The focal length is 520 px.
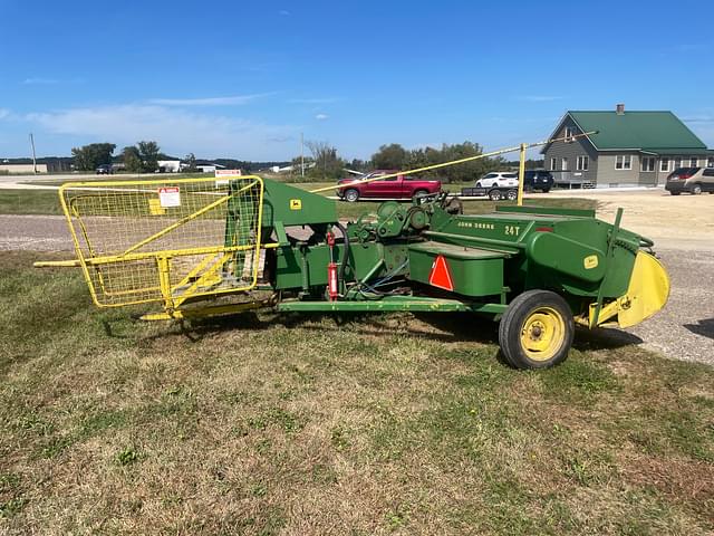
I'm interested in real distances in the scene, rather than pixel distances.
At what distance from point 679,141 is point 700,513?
46.2m

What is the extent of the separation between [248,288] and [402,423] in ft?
6.38

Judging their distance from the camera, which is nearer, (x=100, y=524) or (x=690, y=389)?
(x=100, y=524)

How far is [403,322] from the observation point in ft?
18.3

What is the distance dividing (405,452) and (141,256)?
102 inches

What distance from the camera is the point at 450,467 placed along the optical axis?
296 cm

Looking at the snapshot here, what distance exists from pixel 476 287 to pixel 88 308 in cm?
450

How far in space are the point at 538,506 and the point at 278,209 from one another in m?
3.21

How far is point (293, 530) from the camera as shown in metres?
2.48

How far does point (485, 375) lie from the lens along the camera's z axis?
414cm

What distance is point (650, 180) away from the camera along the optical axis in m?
40.5

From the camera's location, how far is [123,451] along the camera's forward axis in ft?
10.2

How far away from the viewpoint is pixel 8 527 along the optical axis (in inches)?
99.0

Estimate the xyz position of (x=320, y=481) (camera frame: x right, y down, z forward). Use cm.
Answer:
(-20, 117, 284)

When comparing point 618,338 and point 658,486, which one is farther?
point 618,338

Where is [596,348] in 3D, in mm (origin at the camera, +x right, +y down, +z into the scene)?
(2246, 759, 4887)

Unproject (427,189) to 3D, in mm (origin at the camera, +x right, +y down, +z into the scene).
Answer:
(3389, -3763, 24906)

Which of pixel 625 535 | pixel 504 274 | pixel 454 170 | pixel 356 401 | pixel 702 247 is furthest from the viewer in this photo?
pixel 454 170

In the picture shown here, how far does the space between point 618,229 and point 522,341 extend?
1.33 m

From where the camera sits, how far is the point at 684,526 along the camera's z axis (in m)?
2.51

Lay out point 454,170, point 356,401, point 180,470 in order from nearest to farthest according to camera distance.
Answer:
1. point 180,470
2. point 356,401
3. point 454,170

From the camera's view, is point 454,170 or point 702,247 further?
point 454,170

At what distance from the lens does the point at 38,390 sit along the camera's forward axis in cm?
393
